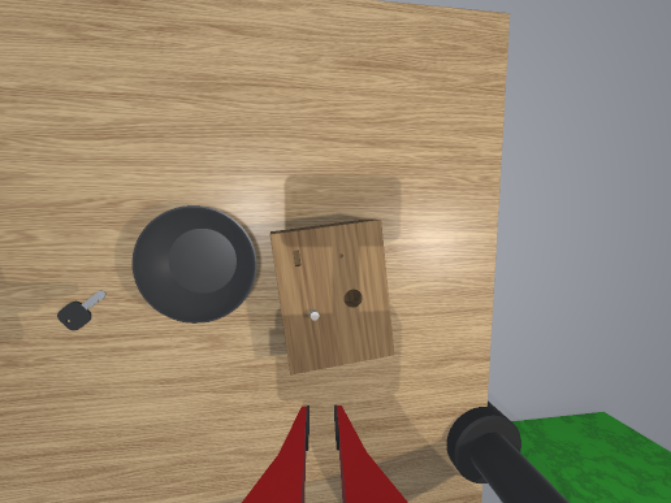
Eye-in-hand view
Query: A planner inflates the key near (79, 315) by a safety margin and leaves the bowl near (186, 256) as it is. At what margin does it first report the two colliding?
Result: 50 millimeters.
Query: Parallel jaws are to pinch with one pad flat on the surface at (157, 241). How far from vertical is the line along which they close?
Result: 47 degrees.
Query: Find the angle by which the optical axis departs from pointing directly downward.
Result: 13 degrees.
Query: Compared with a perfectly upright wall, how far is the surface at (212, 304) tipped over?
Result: 43 degrees.
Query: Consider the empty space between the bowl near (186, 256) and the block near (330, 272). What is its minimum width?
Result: 16 millimeters.
